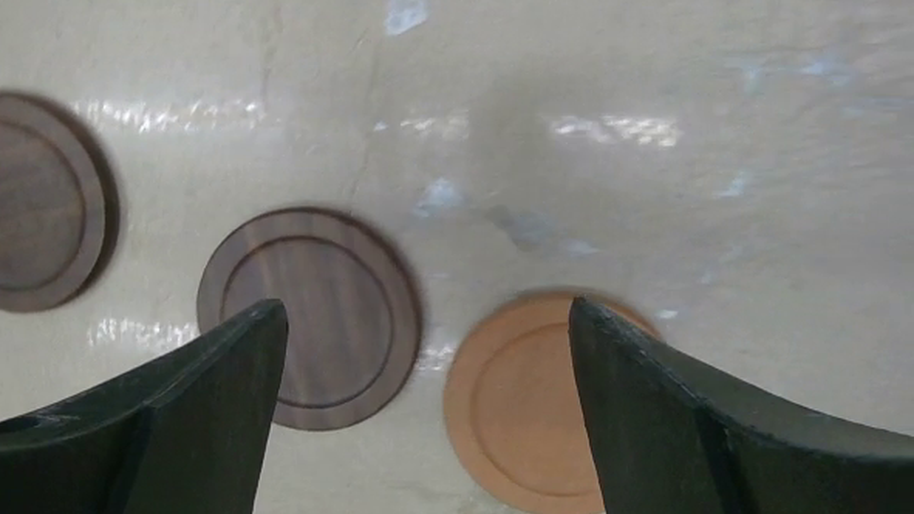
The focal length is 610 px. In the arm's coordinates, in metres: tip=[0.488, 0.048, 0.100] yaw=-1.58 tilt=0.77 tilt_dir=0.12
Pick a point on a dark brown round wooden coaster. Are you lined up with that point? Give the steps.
Dark brown round wooden coaster: at (342, 282)
Where the gripper would land, going straight down: (454, 261)
Gap right in the image ≈ -0.042 m
Gap up in the image ≈ -0.007 m
Image right, in the arm's axes = (cos(yaw), sin(yaw)) = (cos(-1.58), sin(-1.58)) = (-0.009, -1.000)
Image up, in the arm's axes = (-sin(yaw), cos(yaw)) = (1.000, -0.009)
Move = gap right · image right + gap up · image up = -0.042 · (-0.009, -1.000) + (-0.007) · (1.000, -0.009) = (-0.007, 0.042) m
New position = tip + move = (0.488, 0.048) + (-0.007, 0.042) = (0.481, 0.090) m
Length of the move = √((-0.007)² + 0.042²) = 0.043 m
Lined up (within 0.02 m)? 0.043 ≥ 0.02, so no
